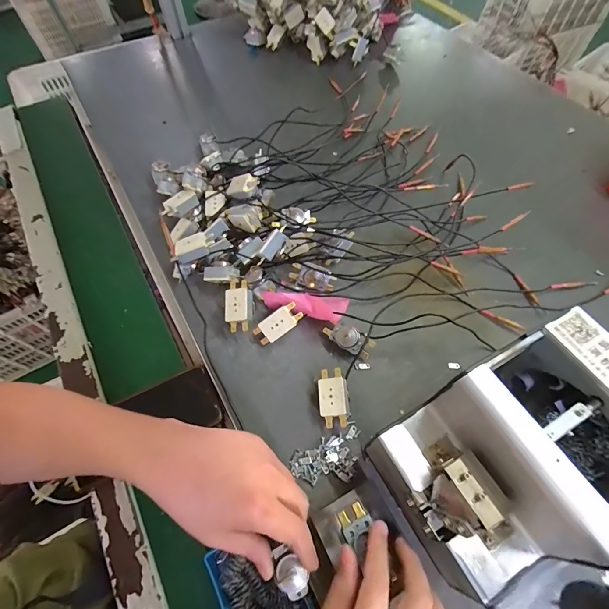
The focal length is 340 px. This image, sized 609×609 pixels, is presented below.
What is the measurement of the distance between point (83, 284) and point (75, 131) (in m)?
0.332

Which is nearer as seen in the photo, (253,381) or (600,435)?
(600,435)

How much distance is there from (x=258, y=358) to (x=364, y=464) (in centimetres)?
16.1

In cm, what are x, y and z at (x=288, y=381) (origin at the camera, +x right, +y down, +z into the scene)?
(-1.8, 8.8, 38.6)

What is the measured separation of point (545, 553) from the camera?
0.239m

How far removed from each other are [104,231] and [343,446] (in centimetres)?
45.0

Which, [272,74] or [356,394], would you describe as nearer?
[356,394]

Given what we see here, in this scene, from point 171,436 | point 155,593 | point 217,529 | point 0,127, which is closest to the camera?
point 217,529

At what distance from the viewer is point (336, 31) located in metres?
0.681

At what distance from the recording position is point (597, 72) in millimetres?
1591

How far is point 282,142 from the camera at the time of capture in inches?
21.32

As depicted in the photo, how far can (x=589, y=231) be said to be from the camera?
1.790ft

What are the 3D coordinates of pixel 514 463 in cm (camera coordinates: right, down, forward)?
(15.8, 12.0, 25.5)

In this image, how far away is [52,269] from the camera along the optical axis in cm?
49.9

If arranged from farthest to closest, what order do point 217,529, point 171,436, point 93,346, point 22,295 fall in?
point 22,295 > point 93,346 > point 171,436 > point 217,529

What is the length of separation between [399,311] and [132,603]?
15.99 inches

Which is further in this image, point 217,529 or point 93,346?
point 93,346

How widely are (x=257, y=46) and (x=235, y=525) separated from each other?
91.9cm

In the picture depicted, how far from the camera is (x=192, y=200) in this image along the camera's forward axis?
0.452 meters

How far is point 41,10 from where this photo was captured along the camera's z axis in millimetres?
1438

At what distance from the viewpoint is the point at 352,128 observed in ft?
1.981

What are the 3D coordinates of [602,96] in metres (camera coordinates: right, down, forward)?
(1.034, -0.722, 1.177)

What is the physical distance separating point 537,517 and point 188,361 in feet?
1.229
